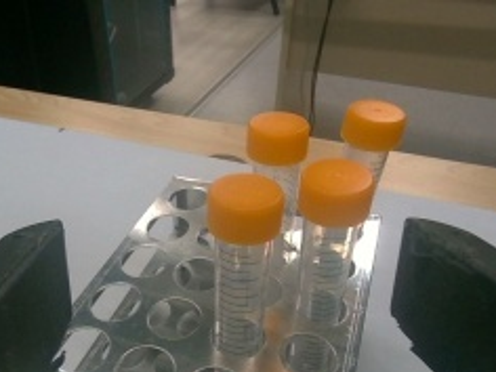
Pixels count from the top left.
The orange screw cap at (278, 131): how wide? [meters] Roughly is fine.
I'd estimate 0.02 meters.
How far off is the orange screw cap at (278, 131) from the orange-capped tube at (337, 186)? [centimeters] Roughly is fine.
Just about 3 centimeters.
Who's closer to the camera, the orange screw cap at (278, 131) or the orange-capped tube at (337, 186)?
Going with the orange-capped tube.
